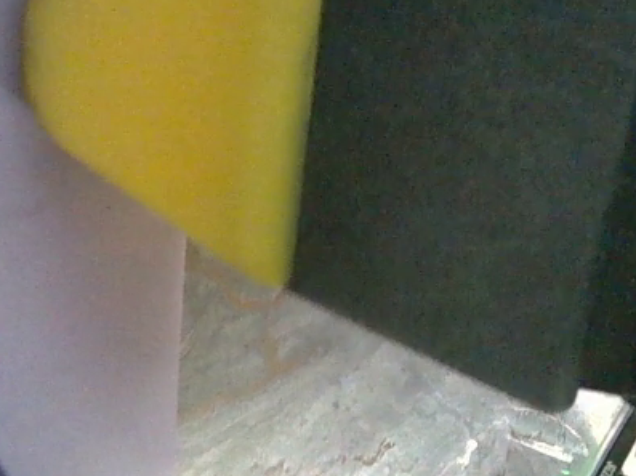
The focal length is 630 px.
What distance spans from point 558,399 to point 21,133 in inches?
2.68

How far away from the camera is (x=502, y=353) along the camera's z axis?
5.8cm

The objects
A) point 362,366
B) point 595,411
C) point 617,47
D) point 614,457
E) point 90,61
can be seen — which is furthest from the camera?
point 614,457

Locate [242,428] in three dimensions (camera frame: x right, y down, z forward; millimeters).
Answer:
(-14, 35, 115)

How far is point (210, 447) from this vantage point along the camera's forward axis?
0.110 metres

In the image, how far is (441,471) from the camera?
0.181 meters

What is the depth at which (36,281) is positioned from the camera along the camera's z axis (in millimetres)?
83

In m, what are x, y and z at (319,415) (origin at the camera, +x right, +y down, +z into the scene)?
(0.000, 0.038, 0.132)

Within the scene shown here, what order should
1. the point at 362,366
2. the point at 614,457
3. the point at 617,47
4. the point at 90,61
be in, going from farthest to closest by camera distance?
the point at 614,457, the point at 362,366, the point at 90,61, the point at 617,47

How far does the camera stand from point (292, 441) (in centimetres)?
12.7

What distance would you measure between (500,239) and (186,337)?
0.063 metres

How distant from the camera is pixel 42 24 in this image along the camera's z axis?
0.071 metres

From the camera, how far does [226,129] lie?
55mm

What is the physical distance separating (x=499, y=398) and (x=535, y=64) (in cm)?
17.5

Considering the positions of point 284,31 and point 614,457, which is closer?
point 284,31

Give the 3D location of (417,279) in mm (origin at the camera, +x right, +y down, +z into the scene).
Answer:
(9, 4, 56)

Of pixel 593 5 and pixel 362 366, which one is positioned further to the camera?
pixel 362 366

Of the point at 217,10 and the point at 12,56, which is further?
the point at 12,56

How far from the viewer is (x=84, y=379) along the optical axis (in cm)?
9.0

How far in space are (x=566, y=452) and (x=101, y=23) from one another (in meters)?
0.281

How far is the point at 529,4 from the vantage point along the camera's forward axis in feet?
0.158

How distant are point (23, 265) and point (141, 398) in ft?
0.093

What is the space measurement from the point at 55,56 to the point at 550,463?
0.852ft
